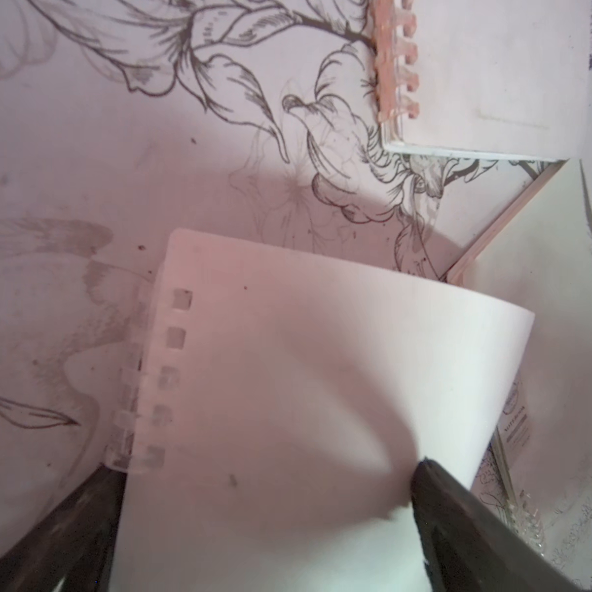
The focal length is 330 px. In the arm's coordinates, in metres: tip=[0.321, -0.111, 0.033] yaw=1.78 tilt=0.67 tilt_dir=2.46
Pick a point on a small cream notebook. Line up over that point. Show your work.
Small cream notebook: pixel (483, 72)
Spot straight below the gripper: (241, 442)
Error right in the picture ≈ 0.120 m
Error up in the picture ≈ 0.141 m
Picture right, in the arm's axes = (cos(yaw), sin(yaw)) = (cos(1.78), sin(1.78)) = (-0.208, 0.978)
Picture up, in the arm's axes = (-sin(yaw), cos(yaw)) = (-0.978, -0.208)
Move = error right * picture right + error up * picture up = 0.120 * (-0.208, 0.978) + 0.141 * (-0.978, -0.208) = (-0.163, 0.088) m
New position = tip + move = (0.321, -0.111) + (-0.163, 0.088) = (0.158, -0.023) m
Length of the move = sqrt((-0.163)^2 + 0.088^2) = 0.185 m
Lined up before moving (within 0.02 m)? 0.185 >= 0.02, so no
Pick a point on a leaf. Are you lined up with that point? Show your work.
Leaf: pixel (227, 81)
Spot straight below the gripper: (241, 442)
Error right in the picture ≈ -0.004 m
Error up in the picture ≈ 0.110 m
Picture right, in the arm's axes = (cos(yaw), sin(yaw)) = (cos(1.78), sin(1.78)) = (-0.208, 0.978)
Picture up, in the arm's axes = (-sin(yaw), cos(yaw)) = (-0.978, -0.208)
Move = error right * picture right + error up * picture up = -0.004 * (-0.208, 0.978) + 0.110 * (-0.978, -0.208) = (-0.107, -0.027) m
New position = tip + move = (0.321, -0.111) + (-0.107, -0.027) = (0.214, -0.138) m
Length of the move = sqrt((-0.107)^2 + (-0.027)^2) = 0.110 m
Lined up (within 0.02 m)? 0.110 >= 0.02, so no
